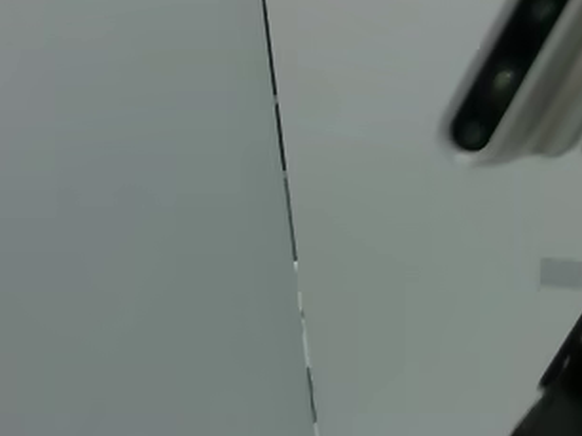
Question: Distance of the surface at [18, 61] from the lens? In mm, please. Format: JSON
Answer: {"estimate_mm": 599}

Question: What's the camera's distance to the surface at [146, 408]? In mm, please. Format: JSON
Answer: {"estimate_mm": 671}

Question: Between the surface at [18, 61] and the surface at [509, 222], how far is it? In mm, please. Format: JSON
Answer: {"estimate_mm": 382}

Question: What is the distance between the camera and the surface at [114, 347]? In mm, please. Format: JSON
Answer: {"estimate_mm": 648}

Question: Which is closest to the camera between the surface at [31, 141] and the surface at [509, 222]? Format: JSON
Answer: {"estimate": "surface at [31, 141]"}

Question: Tell me how far it is between the surface at [114, 347] and the surface at [146, 408]. In mm, please. Format: JSON
Answer: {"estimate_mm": 48}

Question: distance camera the surface at [239, 404]
In mm, please. Format: JSON
Answer: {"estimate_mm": 774}

Question: Find the distance between the surface at [423, 325] and the camera. In mm, please. Format: JSON
Answer: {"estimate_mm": 853}

